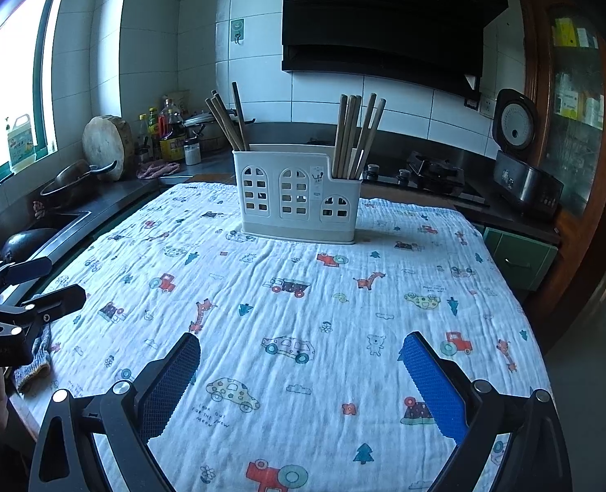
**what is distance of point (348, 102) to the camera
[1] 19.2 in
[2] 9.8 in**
[2] 9.8 in

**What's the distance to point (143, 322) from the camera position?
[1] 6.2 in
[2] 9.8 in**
[2] 9.8 in

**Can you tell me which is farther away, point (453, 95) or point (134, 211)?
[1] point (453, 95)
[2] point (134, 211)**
[1] point (453, 95)

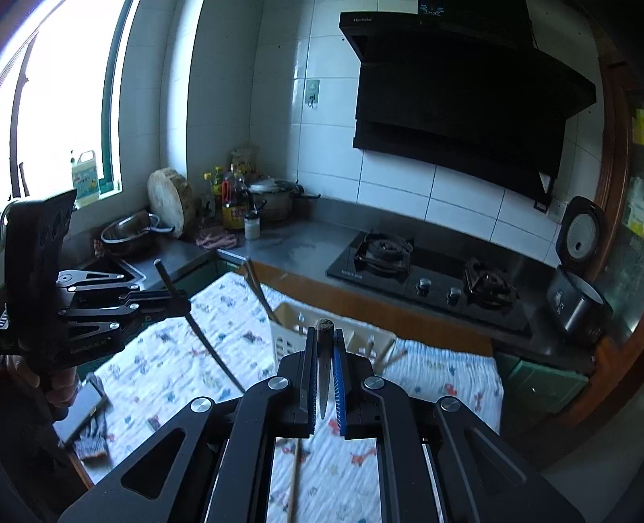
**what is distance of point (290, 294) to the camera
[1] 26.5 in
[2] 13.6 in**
[1] 26.5 in

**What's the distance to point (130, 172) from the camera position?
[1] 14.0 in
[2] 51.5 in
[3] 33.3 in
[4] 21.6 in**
[3] 33.3 in

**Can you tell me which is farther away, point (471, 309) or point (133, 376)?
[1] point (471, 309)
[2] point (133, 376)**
[1] point (471, 309)

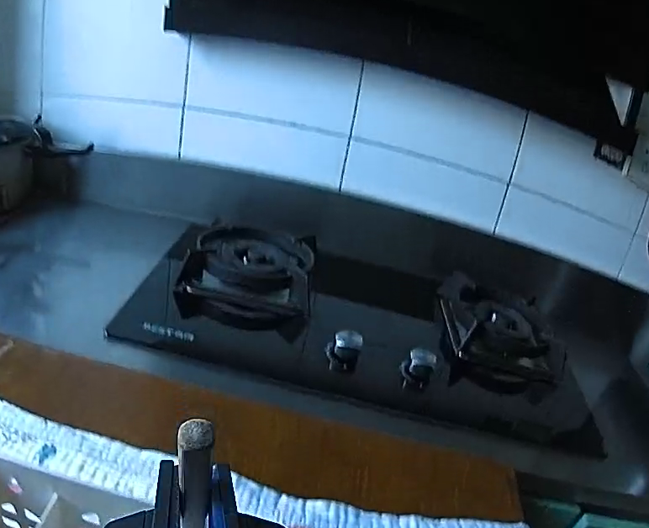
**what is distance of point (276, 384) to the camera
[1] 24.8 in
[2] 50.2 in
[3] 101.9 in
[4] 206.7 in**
[1] 24.8 in

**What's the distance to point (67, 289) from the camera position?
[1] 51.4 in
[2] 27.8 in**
[2] 27.8 in

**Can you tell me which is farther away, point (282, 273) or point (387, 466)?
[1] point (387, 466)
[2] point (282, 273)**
[2] point (282, 273)

